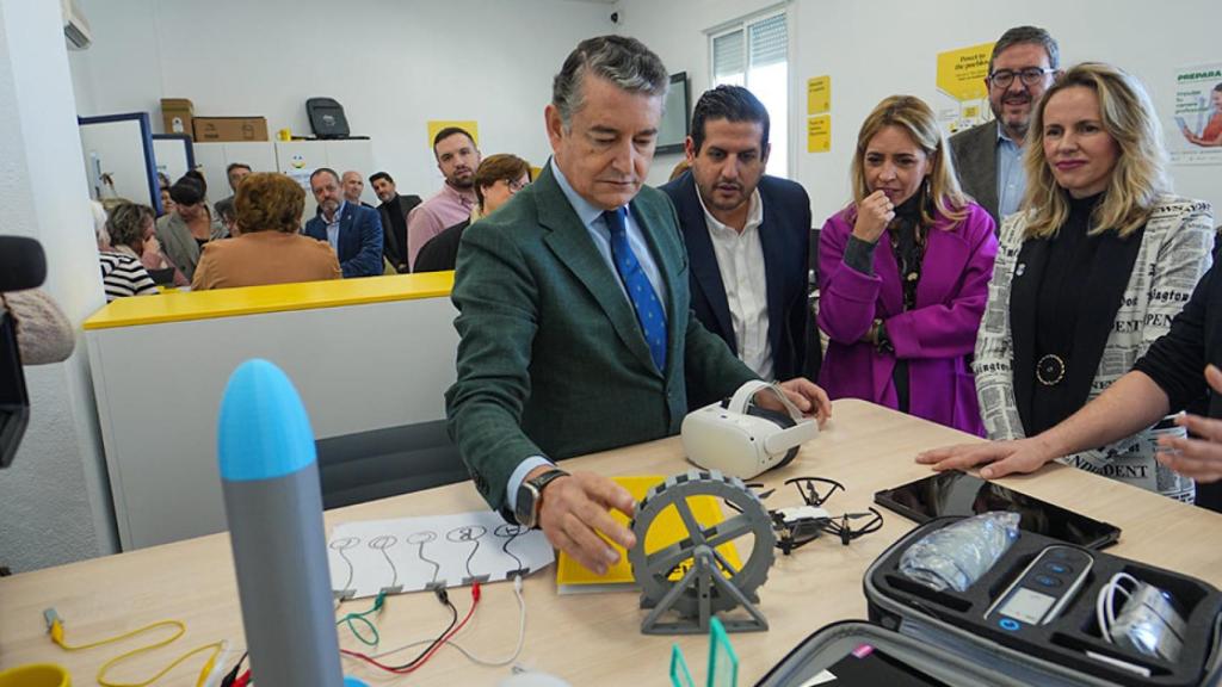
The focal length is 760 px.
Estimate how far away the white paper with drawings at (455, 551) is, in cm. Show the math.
Edges: (329, 571), (551, 546)
Actual size: about 31.2 cm
Size in the image = sqrt((551 - 329)^2 + (571 - 546)^2) = 223 px
Depth = focal length * actual size / size in the image = 760 * 31.2 / 223 = 106.3 cm
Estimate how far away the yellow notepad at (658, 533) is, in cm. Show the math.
Edges: (555, 569), (737, 543)
Actual size: about 23.8 cm
Size in the image = sqrt((737 - 555)^2 + (569 - 543)^2) = 184 px
Depth = focal length * actual size / size in the image = 760 * 23.8 / 184 = 98.3 cm
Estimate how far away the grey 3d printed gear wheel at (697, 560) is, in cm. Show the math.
Edges: (695, 469), (695, 634)
Actual size: about 18.6 cm
Size in the image = 634 - 469 = 165 px
Depth = focal length * actual size / size in the image = 760 * 18.6 / 165 = 85.7 cm
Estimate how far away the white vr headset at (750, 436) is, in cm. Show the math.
Edges: (690, 463), (795, 407)
Actual size: about 19.9 cm
Size in the image = sqrt((795 - 690)^2 + (463 - 407)^2) = 119 px
Depth = focal length * actual size / size in the image = 760 * 19.9 / 119 = 127.1 cm
